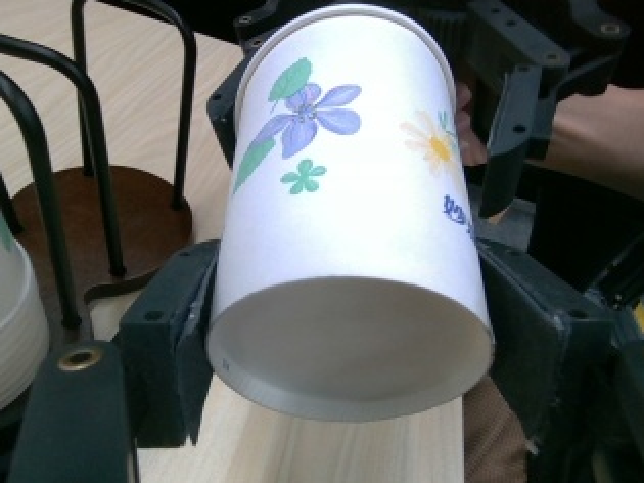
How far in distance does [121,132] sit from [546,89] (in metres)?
0.315

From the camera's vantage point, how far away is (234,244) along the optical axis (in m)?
0.076

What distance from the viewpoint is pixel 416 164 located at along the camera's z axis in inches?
2.98

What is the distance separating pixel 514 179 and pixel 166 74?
1.335ft

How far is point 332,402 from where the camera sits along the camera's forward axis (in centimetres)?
9.0

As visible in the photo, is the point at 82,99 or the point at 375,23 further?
the point at 82,99

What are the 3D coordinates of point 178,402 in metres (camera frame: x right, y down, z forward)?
(-0.021, 0.024, 0.065)

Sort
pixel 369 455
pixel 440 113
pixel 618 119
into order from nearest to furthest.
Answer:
pixel 440 113 → pixel 369 455 → pixel 618 119

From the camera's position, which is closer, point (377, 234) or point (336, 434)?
point (377, 234)

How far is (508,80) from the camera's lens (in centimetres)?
12.2

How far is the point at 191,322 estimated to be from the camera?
0.227ft

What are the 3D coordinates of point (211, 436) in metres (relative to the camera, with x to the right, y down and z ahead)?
(-0.050, 0.088, 0.196)

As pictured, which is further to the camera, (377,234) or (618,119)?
(618,119)

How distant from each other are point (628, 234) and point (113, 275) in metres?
0.440

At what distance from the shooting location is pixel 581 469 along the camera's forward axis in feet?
0.222

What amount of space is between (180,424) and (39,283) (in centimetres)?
19.4

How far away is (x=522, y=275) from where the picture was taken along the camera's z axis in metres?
0.074

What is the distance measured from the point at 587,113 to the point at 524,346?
28.2cm

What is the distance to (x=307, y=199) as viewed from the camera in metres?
0.071

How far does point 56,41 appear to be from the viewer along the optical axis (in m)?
0.425

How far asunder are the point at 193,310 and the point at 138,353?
0.011 m

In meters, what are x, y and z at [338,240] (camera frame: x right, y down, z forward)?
(0.002, 0.000, 0.065)

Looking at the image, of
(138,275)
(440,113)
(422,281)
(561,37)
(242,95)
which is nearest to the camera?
(422,281)
